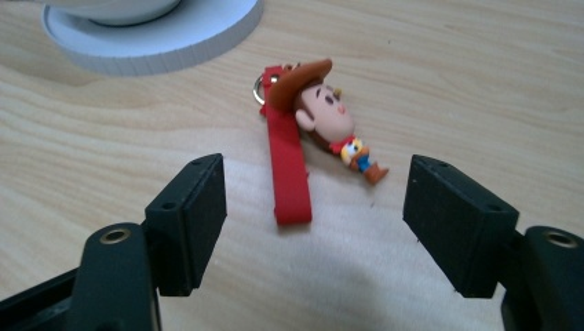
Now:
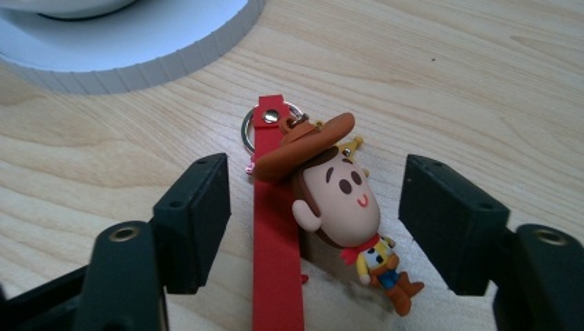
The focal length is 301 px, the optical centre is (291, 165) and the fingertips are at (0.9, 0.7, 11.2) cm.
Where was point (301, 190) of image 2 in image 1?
[300, 105]
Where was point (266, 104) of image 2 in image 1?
[271, 71]
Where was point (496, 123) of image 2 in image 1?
[436, 78]
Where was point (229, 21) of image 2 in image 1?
[239, 21]
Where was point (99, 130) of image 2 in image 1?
[148, 97]
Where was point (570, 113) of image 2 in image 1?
[487, 70]
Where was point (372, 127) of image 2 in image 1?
[347, 84]
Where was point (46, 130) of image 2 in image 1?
[108, 99]
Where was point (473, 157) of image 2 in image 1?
[420, 98]
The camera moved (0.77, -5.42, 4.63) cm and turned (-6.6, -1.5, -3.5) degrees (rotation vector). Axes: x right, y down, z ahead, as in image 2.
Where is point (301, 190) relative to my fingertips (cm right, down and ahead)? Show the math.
Same point in image 1: (300, 105)
Lens distortion: small
Corrected for the turn = (300, 105) rotated by (6.6, 1.5, 3.5) degrees = (313, 69)
Disparity in y = 69 − 190 = -121 px
Pixels from centre = 69 − 165 = -96 px
Depth = (focal length × move down − pixels from centre × move ahead) / disparity = (301 × (-5.42) − (-96) × 4.63) / (-121) = (-1631.42 − (-444.48)) / (-121) = -1186.94 / (-121) = 9.8 cm
Right of the camera = (x − centre x) × depth / focal length = (301 − 291) × 9.8 / 301 = 0.3 cm
Down from the camera = (y − centre y) × depth / focal length = (190 − 165) × 9.8 / 301 = 0.8 cm
From the fingertips = (right, down, depth) − fingertips = (0.3, 0.8, 9.8) − (0.9, 0.7, 11.2) = (-0.6, 0.1, -1.4) cm
Would the fingertips close on that exact spot? yes
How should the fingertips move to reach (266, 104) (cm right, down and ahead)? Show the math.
Same point in image 1: (271, 71)
Lens distortion: small
Corrected for the turn = (271, 71) rotated by (6.6, 1.5, 3.5) degrees = (285, 31)
Disparity in y = 31 − 104 = -73 px
Pixels from centre = 31 − 165 = -134 px
Depth = (focal length × move down − pixels from centre × move ahead) / disparity = (301 × (-5.42) − (-134) × 4.63) / (-73) = (-1631.42 − (-620.42)) / (-73) = -1011 / (-73) = 13.8 cm
Right of the camera = (x − centre x) × depth / focal length = (266 − 291) × 13.8 / 301 = -1.1 cm
Down from the camera = (y − centre y) × depth / focal length = (104 − 165) × 13.8 / 301 = -2.8 cm
From the fingertips = (right, down, depth) − fingertips = (-1.1, -2.8, 13.8) − (0.9, 0.7, 11.2) = (-2.0, -3.5, 2.6) cm
Would the fingertips close on that exact spot? no
